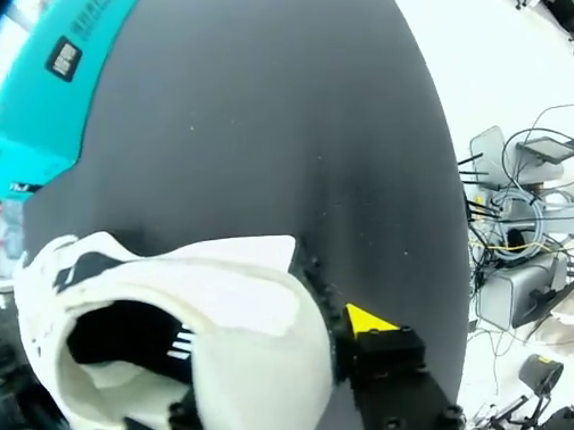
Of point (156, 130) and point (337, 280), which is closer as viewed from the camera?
point (337, 280)

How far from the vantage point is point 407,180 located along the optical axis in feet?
0.555

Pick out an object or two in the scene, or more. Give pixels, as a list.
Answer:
- sneaker [218,307]

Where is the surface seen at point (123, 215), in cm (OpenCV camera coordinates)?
(-16.4, -0.1, 19.9)

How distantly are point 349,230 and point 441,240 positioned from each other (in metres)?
0.079

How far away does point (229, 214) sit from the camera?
0.184 metres

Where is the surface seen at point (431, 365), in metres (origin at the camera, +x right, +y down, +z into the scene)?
(0.128, 0.139, 0.157)

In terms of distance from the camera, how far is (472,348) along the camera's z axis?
2.602 ft

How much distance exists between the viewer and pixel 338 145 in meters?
0.177

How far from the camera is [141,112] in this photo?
20.3cm

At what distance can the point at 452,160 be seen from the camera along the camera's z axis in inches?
6.49

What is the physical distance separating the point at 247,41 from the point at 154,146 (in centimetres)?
13.7

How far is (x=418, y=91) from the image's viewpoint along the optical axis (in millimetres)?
171

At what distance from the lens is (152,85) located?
205 millimetres

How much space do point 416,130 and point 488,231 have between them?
84.9cm

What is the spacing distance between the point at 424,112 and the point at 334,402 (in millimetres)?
274

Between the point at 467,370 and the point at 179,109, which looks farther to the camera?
the point at 467,370
